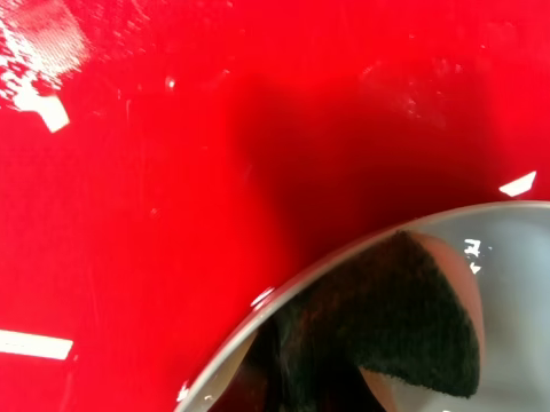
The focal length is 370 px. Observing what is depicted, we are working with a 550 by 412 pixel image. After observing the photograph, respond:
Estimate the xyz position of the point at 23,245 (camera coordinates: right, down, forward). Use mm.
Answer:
(-55, 9, 85)

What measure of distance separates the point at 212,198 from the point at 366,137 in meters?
0.041

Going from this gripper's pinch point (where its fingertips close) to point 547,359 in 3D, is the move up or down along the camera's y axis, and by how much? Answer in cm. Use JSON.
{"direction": "down", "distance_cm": 1.9}

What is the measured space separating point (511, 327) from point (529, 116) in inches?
2.61

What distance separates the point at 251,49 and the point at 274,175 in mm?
29

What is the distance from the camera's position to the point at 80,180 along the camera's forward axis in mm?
84

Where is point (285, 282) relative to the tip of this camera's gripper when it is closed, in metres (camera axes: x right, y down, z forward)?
(-0.003, -0.014, 0.004)

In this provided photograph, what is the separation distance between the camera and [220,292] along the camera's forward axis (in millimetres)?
96

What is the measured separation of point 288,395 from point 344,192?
0.049 m

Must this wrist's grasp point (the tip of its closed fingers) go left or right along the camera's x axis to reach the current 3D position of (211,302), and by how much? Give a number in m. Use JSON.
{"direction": "left", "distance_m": 0.022}

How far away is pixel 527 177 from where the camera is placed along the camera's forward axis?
0.105 m

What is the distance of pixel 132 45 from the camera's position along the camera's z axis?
0.080 meters

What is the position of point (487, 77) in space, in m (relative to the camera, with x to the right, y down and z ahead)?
(0.057, -0.035, 0.095)

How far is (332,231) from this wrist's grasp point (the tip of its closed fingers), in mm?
29

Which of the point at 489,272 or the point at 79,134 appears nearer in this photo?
the point at 79,134

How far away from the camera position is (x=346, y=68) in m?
0.088

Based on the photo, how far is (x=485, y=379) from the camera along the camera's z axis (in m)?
0.117

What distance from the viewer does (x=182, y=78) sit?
83mm

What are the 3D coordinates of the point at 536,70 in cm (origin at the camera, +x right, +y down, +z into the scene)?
(7.2, -3.8, 9.7)

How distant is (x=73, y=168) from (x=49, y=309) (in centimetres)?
3.4

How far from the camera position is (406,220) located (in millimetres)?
102

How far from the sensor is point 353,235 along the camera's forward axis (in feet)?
0.327

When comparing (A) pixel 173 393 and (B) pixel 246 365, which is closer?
(B) pixel 246 365

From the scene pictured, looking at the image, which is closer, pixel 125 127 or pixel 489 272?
pixel 125 127
